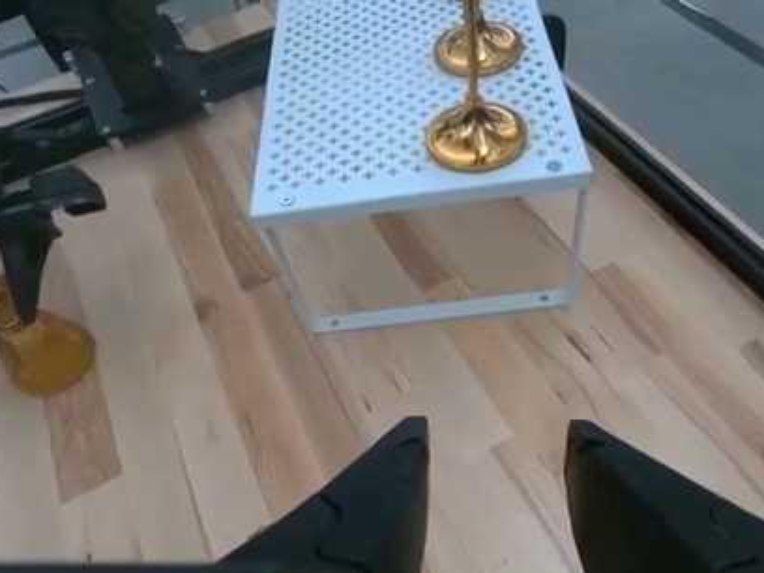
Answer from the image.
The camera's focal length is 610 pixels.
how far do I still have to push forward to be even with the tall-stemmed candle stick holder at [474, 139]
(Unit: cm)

about 31.1 cm

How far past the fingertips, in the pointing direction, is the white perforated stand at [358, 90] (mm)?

about 389 mm

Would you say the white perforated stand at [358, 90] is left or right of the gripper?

left

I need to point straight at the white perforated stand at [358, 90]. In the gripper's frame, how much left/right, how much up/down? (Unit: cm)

left: 7.2 cm; up: 7.1 cm

